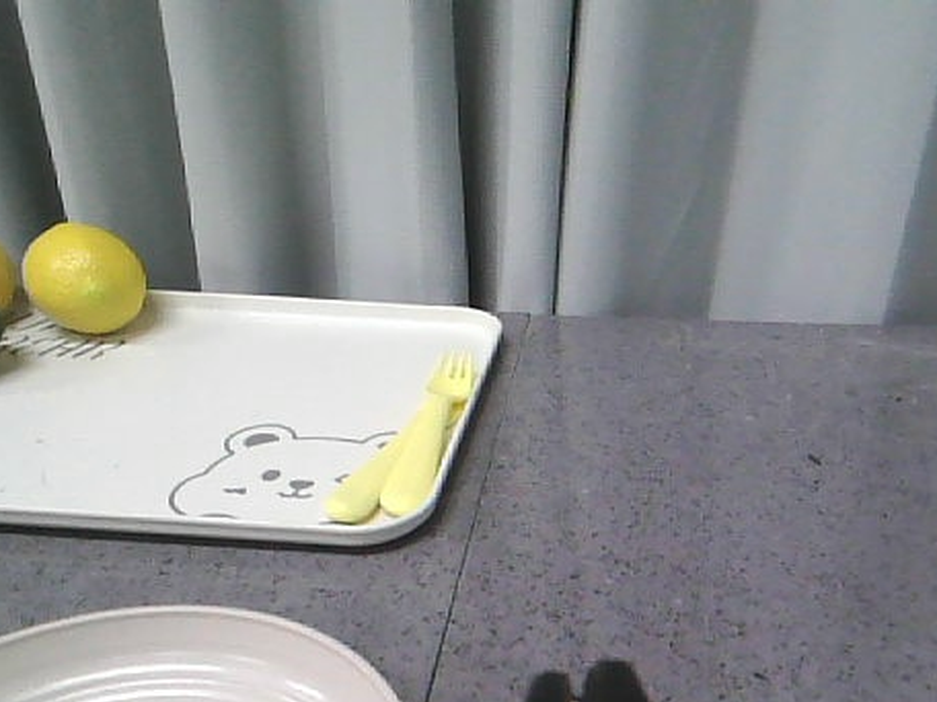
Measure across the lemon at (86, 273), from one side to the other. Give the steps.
Actual span ≈ 6.4 cm
Opposite edges: (62, 322), (108, 231)
Span in pixels = √((108 − 62)² + (322 − 231)²) = 102 px
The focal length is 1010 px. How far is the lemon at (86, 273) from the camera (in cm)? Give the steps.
Depth = focal length × actual span ÷ span in pixels = 1010 × 6.4 ÷ 102 = 63.4 cm
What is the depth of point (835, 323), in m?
0.701
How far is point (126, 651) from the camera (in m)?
0.369
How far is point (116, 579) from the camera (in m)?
0.432
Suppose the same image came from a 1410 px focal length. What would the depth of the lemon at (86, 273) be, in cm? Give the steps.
Depth = focal length × actual span ÷ span in pixels = 1410 × 6.4 ÷ 102 = 88.5 cm
